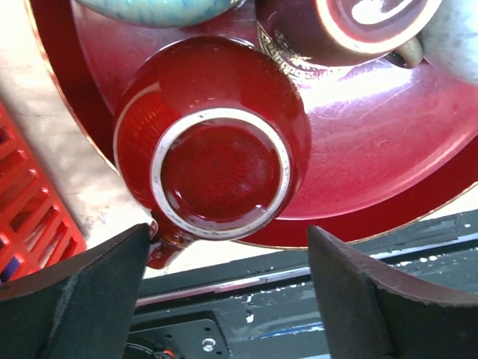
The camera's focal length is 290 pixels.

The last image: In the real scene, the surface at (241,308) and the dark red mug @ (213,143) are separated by 0.230 m, point to point.
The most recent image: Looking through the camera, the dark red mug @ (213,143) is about 0.100 m away.
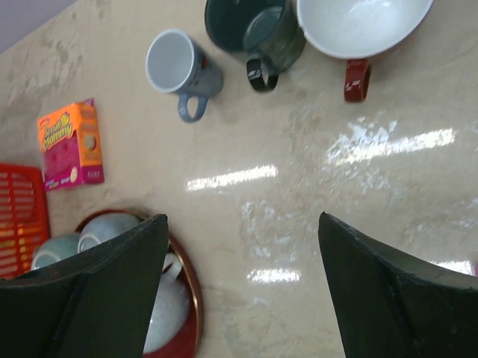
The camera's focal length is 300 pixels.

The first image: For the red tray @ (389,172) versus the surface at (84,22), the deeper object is the red tray @ (389,172).
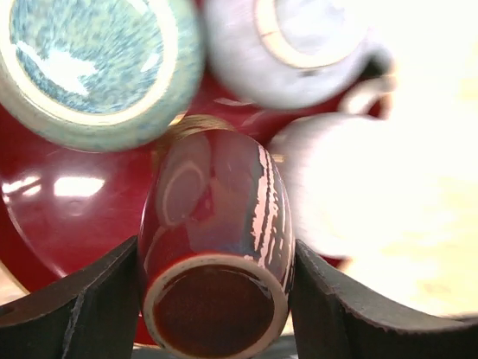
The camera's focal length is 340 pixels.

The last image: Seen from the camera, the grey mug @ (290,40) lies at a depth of 0.168 m.
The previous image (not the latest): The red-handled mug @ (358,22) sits 0.305 m from the camera.
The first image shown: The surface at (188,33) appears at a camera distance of 0.170 m.
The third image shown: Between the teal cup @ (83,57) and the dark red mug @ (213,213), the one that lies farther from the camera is the teal cup.
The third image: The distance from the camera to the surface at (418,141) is 0.309 m.
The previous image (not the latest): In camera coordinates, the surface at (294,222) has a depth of 0.363 m.
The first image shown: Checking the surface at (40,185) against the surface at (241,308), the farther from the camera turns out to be the surface at (241,308).
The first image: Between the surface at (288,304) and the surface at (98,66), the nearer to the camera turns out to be the surface at (98,66).
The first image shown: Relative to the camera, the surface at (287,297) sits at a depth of 0.279 m.
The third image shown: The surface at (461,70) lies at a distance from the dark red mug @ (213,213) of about 0.305 m.
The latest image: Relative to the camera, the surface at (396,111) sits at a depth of 0.295 m.
